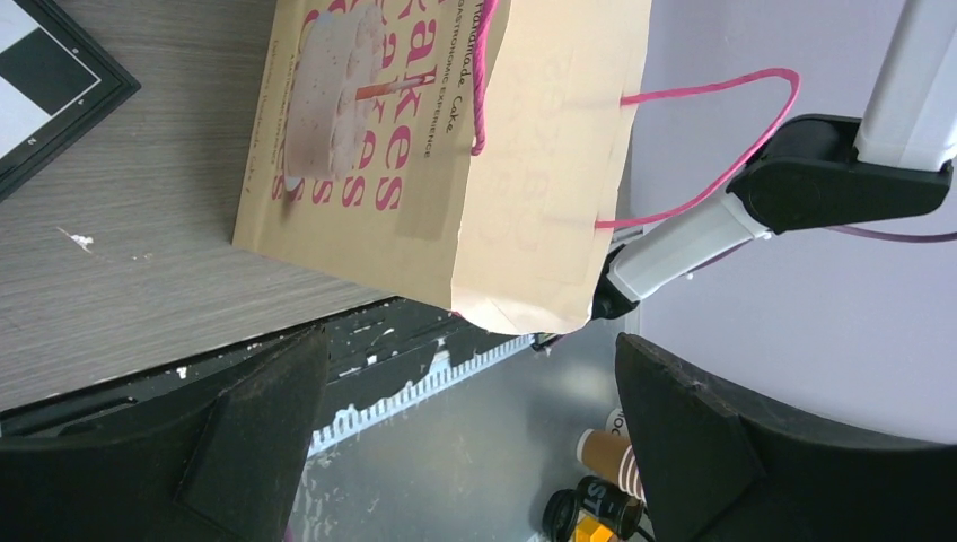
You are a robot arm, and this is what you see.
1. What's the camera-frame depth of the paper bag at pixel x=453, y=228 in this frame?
20.2 centimeters from the camera.
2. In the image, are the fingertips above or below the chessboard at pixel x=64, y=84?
The fingertips appear below the chessboard at pixel x=64, y=84 in the image.
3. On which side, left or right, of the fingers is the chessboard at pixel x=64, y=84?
The chessboard at pixel x=64, y=84? left.
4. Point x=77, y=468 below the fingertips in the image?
Yes.
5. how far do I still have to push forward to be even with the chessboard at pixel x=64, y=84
Close to 19.0 centimeters.
